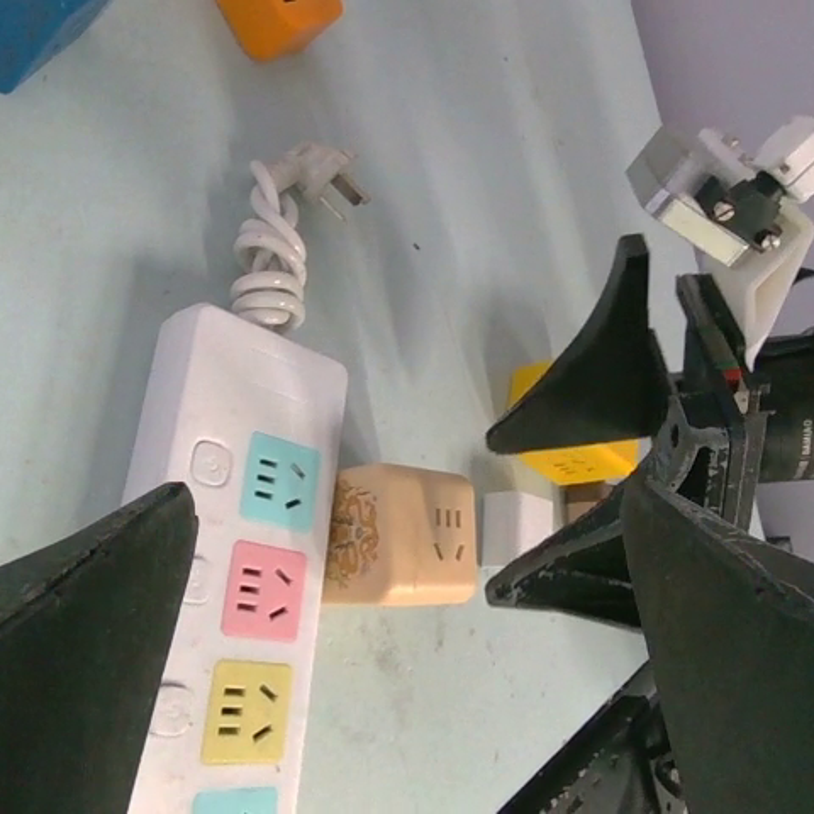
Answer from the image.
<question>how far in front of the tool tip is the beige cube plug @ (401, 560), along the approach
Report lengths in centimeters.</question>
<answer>5.5 cm</answer>
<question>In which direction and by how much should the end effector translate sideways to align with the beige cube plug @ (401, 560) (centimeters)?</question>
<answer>Left by 0.4 cm</answer>
